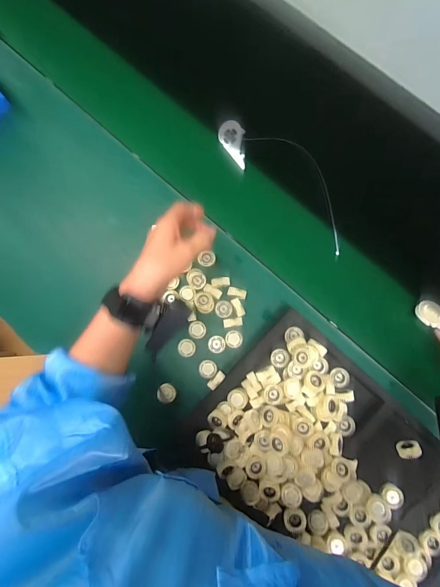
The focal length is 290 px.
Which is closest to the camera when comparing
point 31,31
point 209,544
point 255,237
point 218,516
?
point 209,544

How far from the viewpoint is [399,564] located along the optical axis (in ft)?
1.328

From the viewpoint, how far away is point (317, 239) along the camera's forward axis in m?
0.516

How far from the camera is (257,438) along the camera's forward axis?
1.410 ft

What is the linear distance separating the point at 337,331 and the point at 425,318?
13.8 centimetres

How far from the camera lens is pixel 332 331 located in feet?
1.568

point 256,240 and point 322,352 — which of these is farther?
point 256,240

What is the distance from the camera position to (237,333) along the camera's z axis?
475 millimetres

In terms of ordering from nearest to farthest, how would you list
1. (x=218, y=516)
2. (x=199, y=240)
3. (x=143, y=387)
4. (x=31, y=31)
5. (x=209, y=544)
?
(x=209, y=544) < (x=218, y=516) < (x=199, y=240) < (x=143, y=387) < (x=31, y=31)

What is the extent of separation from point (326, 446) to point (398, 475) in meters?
0.126

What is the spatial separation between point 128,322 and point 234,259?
10.01 inches

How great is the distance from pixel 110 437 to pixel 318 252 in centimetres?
43.6

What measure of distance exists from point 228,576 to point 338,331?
14.40 inches

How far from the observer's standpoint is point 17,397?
0.864 ft

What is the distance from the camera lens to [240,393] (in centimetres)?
44.1

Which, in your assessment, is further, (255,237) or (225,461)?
(255,237)

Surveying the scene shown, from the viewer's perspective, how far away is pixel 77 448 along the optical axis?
20.1 cm

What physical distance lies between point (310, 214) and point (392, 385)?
0.318m

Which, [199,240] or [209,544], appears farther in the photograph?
[199,240]

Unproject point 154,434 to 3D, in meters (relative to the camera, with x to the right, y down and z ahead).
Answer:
(-0.110, 0.235, 0.481)

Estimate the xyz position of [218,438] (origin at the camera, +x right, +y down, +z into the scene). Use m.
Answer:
(-0.002, 0.218, 0.434)

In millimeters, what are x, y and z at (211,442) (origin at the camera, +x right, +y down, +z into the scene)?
(-13, 220, 425)

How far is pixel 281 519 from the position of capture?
423mm
